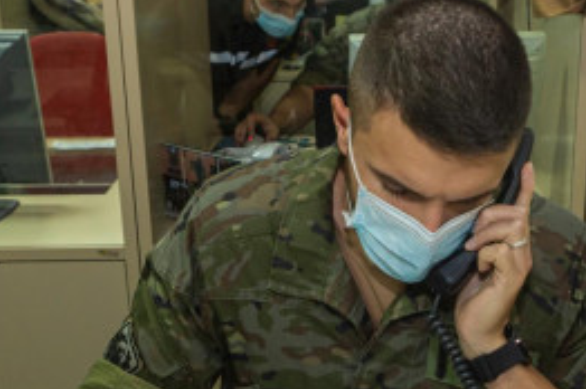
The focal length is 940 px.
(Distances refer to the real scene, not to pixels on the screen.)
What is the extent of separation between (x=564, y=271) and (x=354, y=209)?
0.90 ft

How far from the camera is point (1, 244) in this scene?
2120 mm

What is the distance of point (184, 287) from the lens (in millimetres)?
1172

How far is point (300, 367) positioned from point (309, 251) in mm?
143

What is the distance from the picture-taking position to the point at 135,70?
197cm

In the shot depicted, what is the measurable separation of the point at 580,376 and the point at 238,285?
0.43 m

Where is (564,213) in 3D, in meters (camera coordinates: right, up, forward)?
(0.35, -0.02, 1.19)

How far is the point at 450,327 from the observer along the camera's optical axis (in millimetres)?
1110

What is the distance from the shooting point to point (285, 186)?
48.3 inches

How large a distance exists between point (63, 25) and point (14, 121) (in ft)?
3.05

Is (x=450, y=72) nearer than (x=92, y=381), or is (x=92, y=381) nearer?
(x=450, y=72)

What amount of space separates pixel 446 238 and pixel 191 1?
1551mm

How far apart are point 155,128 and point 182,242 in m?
0.92

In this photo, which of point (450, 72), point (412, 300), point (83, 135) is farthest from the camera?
point (83, 135)

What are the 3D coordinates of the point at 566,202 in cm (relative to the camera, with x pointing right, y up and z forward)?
(60, -2, 200)

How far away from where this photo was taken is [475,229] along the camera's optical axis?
1.00 m

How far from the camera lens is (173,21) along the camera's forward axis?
224cm

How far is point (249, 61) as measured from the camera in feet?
8.91

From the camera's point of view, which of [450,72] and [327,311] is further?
[327,311]

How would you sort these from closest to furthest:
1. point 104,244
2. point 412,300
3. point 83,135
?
point 412,300 → point 104,244 → point 83,135

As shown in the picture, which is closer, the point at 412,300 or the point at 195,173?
the point at 412,300

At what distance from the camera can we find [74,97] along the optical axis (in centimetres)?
287

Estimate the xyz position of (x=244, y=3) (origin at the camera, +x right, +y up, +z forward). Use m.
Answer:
(-0.13, 0.53, 2.67)
